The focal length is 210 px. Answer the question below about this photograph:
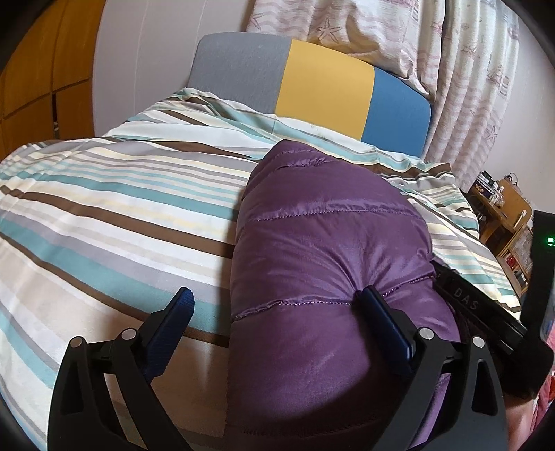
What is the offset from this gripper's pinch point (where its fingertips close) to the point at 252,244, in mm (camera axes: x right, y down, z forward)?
(-15, -27, 4)

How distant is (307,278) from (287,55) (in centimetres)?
88.6

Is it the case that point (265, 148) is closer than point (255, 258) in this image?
No

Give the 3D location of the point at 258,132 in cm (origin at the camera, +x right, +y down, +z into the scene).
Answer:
(-5.8, -31.0, 61.7)

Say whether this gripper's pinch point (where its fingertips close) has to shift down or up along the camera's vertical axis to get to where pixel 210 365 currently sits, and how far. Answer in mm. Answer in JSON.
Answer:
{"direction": "down", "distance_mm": 54}

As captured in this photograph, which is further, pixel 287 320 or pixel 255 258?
pixel 255 258

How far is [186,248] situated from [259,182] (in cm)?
9.0

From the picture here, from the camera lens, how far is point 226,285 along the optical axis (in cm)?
17.0

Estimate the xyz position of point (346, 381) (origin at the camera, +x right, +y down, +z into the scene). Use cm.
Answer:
(3.0, 6.4, 7.3)

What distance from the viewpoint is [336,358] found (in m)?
0.080

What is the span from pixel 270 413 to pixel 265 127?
0.769 meters

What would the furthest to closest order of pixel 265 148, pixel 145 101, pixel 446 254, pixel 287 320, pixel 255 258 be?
1. pixel 145 101
2. pixel 265 148
3. pixel 446 254
4. pixel 255 258
5. pixel 287 320

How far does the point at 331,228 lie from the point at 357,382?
90mm

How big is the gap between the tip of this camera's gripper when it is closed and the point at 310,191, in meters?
0.071

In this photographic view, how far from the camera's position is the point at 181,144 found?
1.149ft

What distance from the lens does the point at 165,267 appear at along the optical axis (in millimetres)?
165

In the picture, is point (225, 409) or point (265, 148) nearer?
point (225, 409)

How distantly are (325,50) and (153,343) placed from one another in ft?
3.352

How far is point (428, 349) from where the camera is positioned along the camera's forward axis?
0.182ft

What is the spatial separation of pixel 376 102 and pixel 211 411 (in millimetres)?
1033

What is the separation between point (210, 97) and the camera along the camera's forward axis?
0.651 m

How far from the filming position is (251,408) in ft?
0.224

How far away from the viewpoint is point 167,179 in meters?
0.249

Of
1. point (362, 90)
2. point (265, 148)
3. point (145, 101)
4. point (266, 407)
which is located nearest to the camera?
point (266, 407)

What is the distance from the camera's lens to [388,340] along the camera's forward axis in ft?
0.253

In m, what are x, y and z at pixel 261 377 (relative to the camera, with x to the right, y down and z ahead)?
(-0.007, 0.063, 0.077)

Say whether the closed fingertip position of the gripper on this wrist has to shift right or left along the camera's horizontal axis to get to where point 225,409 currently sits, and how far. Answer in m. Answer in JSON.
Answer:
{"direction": "left", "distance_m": 0.033}
